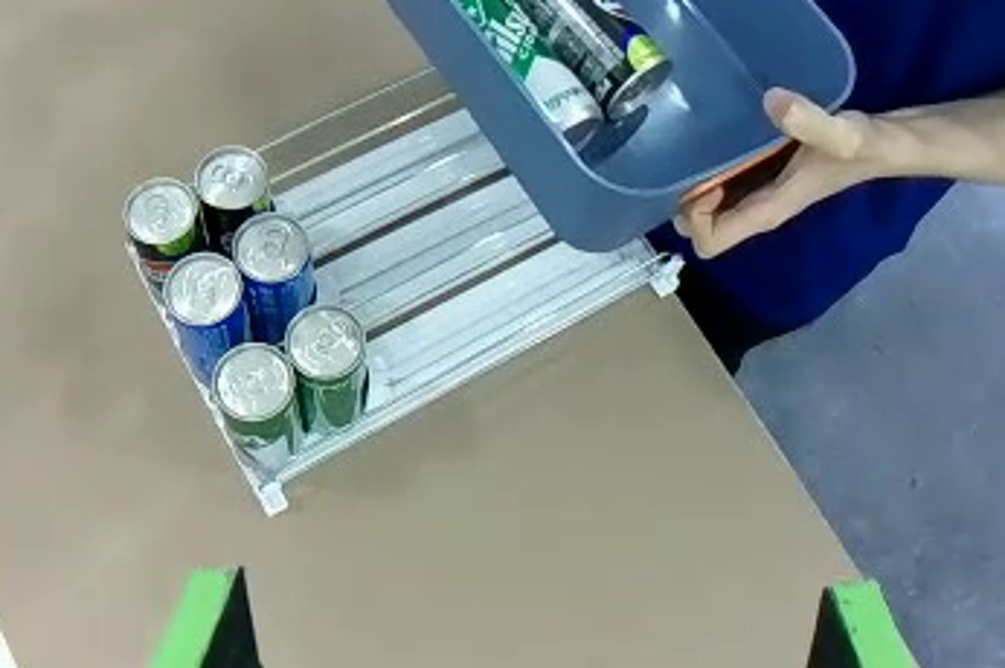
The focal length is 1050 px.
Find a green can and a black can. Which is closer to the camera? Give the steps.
Green can: at (326, 344), depth ~ 65.7 cm
Black can: at (591, 30), depth ~ 59.5 cm
Compare the depths: 59.5 < 65.7
Closer: black can
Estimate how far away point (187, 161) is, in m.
0.851
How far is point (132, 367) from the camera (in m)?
0.776
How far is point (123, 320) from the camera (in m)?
0.790
